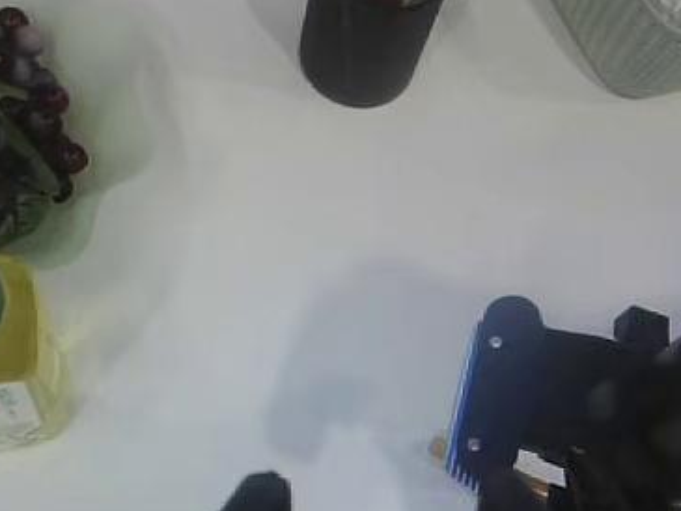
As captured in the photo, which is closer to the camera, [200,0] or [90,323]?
[90,323]

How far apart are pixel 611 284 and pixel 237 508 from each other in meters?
0.521

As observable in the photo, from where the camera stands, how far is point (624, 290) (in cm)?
59.0

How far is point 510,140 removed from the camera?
62.4cm

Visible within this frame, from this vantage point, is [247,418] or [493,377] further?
[247,418]

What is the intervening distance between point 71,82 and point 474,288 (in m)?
0.275

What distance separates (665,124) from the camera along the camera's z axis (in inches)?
25.55

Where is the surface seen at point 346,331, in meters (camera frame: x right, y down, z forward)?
(0.003, 0.046, 0.552)

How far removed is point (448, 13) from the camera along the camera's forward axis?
0.658 metres

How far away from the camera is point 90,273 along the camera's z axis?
21.39 inches

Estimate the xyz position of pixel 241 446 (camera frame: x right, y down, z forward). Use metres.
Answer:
(-0.056, 0.108, 0.516)

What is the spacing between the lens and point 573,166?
623mm

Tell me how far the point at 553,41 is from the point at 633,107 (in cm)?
7.4

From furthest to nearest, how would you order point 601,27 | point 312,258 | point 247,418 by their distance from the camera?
point 601,27, point 312,258, point 247,418

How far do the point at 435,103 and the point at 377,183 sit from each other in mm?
76

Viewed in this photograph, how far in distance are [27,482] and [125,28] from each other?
10.48 inches

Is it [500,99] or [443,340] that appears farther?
[500,99]

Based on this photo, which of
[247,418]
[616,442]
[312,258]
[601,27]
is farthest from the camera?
[601,27]

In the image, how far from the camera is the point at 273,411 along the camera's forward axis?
0.526 m

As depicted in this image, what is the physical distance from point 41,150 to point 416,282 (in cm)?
23.4

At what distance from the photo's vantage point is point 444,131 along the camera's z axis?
61.9cm

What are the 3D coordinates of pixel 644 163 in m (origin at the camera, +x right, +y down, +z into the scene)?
(0.210, -0.064, 0.633)

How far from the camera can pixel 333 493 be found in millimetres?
513
